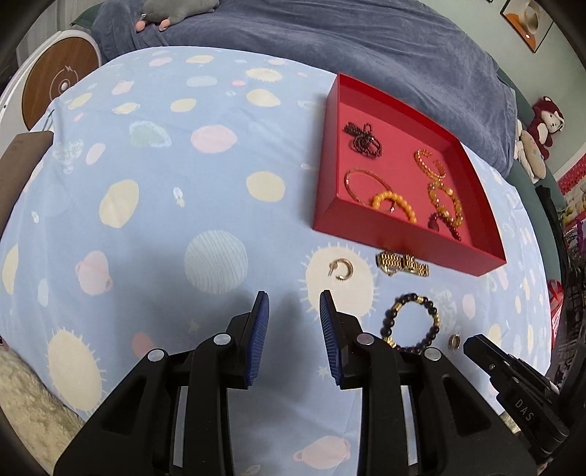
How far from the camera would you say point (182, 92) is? 23.1cm
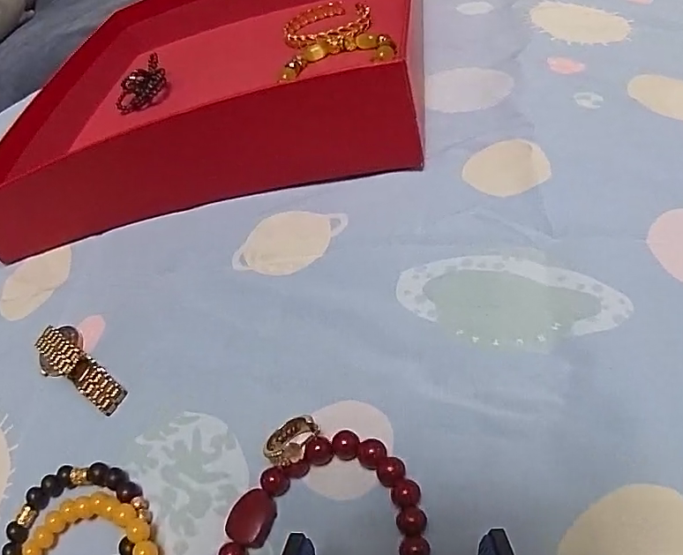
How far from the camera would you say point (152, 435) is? 17.1cm
